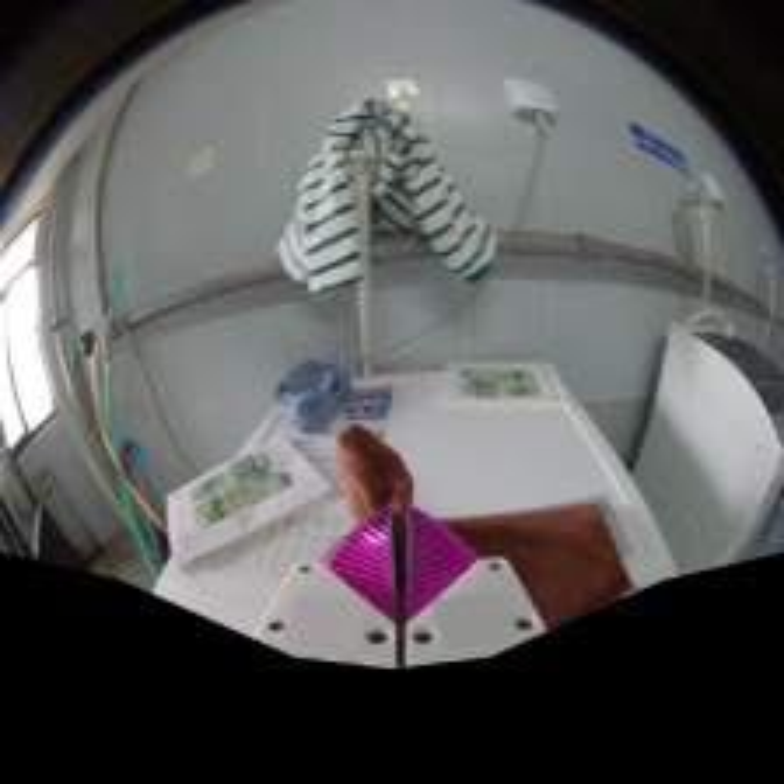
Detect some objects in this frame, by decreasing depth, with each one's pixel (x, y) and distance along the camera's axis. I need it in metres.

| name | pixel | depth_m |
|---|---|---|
| blue cloth | [313, 397] | 0.539 |
| metal pipe | [516, 243] | 0.476 |
| striped shirt | [411, 194] | 0.394 |

